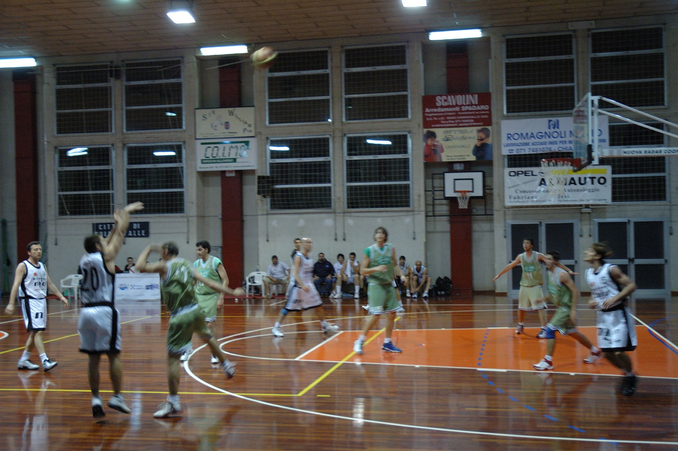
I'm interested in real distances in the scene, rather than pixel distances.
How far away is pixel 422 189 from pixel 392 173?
1.09 m

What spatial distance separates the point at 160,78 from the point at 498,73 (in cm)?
1146

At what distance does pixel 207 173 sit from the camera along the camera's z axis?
1964cm

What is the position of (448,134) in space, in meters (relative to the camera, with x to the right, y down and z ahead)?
(3.47, -2.89, 17.75)

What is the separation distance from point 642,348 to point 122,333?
364 inches

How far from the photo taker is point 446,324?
11.5 meters

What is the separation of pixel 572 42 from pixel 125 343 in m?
15.2

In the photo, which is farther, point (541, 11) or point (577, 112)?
point (541, 11)

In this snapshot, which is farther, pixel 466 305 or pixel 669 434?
pixel 466 305

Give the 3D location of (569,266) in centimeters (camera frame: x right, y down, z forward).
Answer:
(711, 126, 1725)

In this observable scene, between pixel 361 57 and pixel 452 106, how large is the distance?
11.1 feet

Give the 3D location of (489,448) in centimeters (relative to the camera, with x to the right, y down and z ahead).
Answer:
(121, 179, 449)

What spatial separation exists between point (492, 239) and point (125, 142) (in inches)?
511

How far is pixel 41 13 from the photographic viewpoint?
52.2ft

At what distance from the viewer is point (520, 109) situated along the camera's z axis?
17.5m

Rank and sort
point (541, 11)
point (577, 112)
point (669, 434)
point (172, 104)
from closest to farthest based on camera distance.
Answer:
point (669, 434), point (577, 112), point (541, 11), point (172, 104)

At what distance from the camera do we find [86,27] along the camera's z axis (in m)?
17.2

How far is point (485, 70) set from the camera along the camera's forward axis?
59.6ft

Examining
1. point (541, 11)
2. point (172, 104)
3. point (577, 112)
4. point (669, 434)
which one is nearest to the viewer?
point (669, 434)

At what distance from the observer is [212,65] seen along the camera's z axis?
64.4ft

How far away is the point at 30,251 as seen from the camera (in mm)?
7586

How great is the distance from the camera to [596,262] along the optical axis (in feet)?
20.1

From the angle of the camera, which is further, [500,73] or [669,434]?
[500,73]
